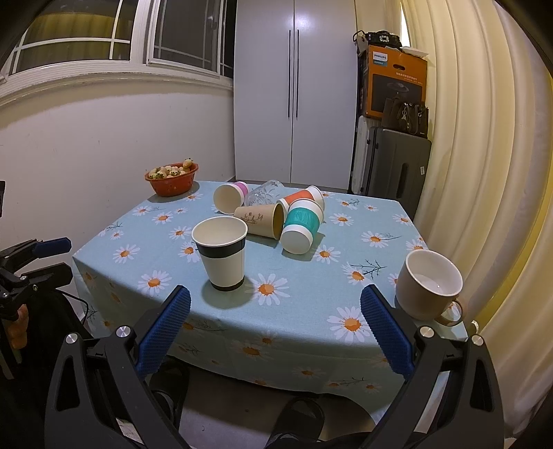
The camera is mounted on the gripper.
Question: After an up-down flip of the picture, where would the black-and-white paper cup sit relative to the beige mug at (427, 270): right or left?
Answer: left

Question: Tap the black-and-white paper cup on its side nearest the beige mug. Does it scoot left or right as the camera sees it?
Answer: left

